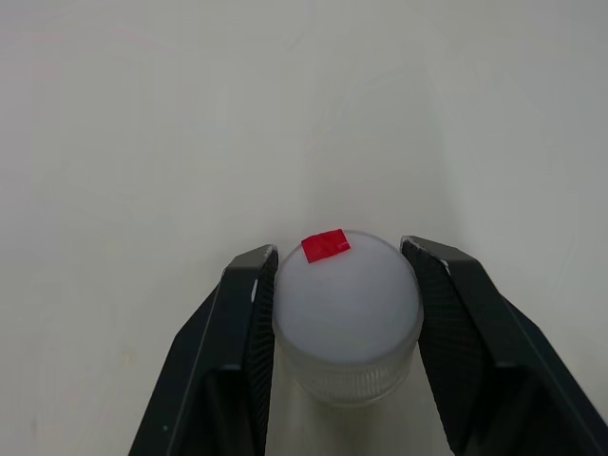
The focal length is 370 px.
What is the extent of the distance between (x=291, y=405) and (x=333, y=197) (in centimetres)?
6.7

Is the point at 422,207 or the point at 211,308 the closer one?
the point at 211,308

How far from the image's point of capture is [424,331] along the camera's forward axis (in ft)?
0.28

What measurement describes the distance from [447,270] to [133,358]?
3.18 inches

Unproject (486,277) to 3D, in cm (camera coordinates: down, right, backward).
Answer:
(1.0, 3.4, -6.9)

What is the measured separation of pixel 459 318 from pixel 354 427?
1.68 inches

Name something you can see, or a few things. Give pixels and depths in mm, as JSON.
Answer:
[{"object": "white cap", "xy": [347, 313], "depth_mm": 78}]

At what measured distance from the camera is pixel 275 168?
0.444 feet

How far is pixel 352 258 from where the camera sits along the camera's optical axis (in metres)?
0.09

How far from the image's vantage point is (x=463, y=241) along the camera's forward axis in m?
0.12

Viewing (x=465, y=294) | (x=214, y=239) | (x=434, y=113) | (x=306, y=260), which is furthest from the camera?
(x=434, y=113)

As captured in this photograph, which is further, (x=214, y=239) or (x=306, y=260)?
(x=214, y=239)

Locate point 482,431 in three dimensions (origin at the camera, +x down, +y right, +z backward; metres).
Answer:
(0.035, 0.031, -0.063)

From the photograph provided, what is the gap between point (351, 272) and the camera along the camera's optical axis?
3.32 inches

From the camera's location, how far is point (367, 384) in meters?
0.08

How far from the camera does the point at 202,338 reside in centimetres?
6.2

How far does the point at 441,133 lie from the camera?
0.480 feet
